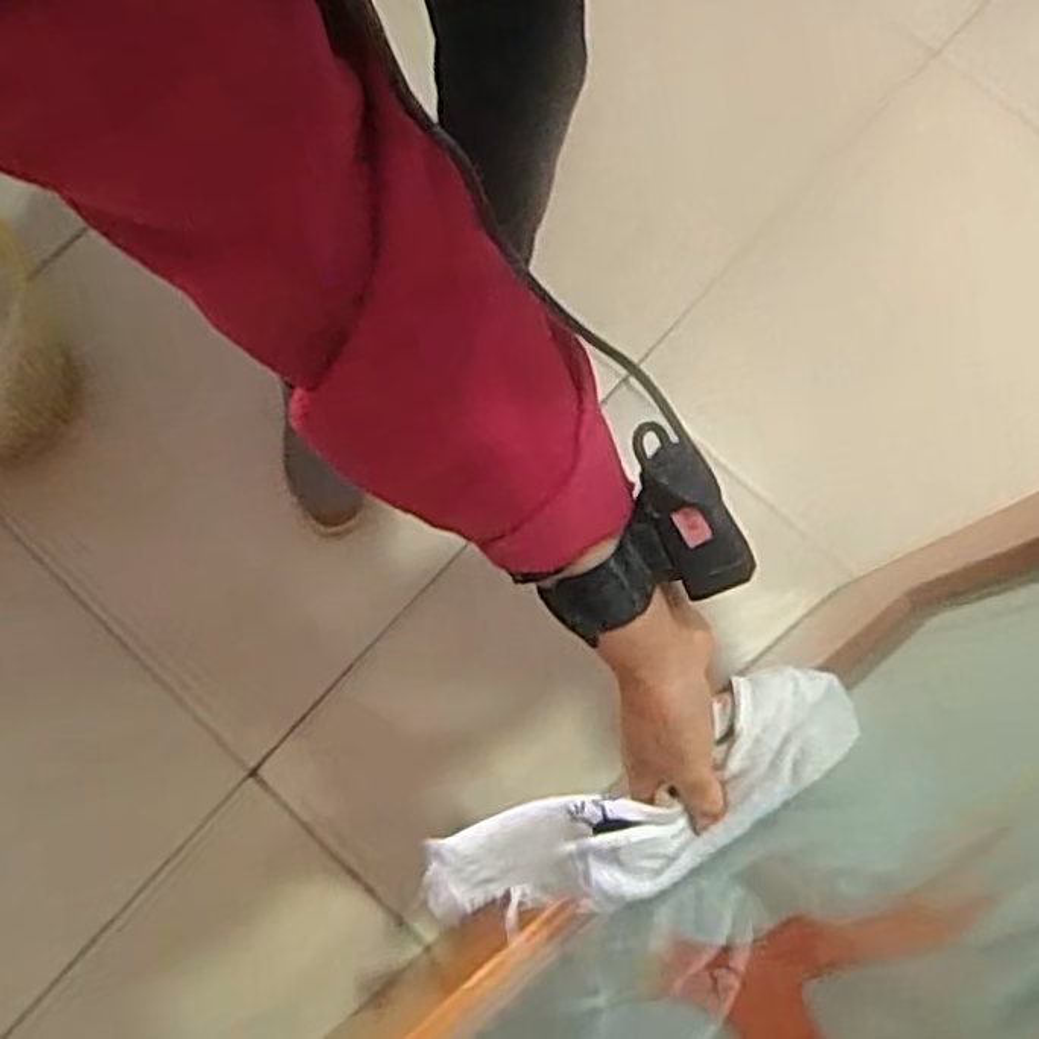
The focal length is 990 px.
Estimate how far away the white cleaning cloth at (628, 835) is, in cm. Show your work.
Opposite edges: (437, 921), (852, 700)
True size: about 26.4 cm
Size in pixels = sqrt((852 - 437)^2 + (921 - 700)^2) = 470 px
Distance from the camera = focal length * true size / size in pixels = 990 * 26.4 / 470 = 55.6 cm
